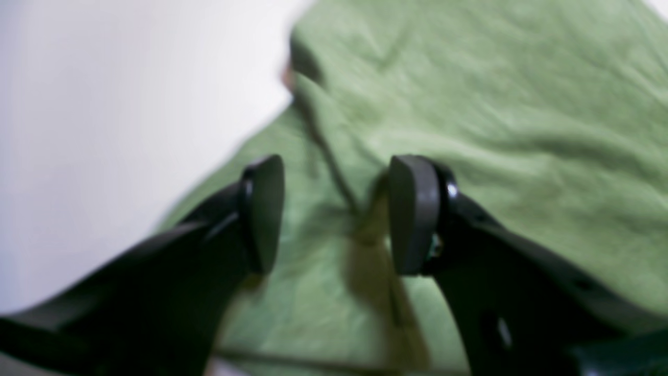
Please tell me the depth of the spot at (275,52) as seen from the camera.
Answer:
In camera coordinates, the spot at (275,52) has a depth of 162 mm.
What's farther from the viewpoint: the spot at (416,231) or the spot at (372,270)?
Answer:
Between the spot at (416,231) and the spot at (372,270), the more distant from the lens is the spot at (372,270).
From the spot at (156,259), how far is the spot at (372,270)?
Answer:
Taking depth into account, the spot at (156,259) and the spot at (372,270) are 97 mm apart.
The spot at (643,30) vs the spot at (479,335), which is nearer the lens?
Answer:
Between the spot at (643,30) and the spot at (479,335), the one more in the foreground is the spot at (479,335).
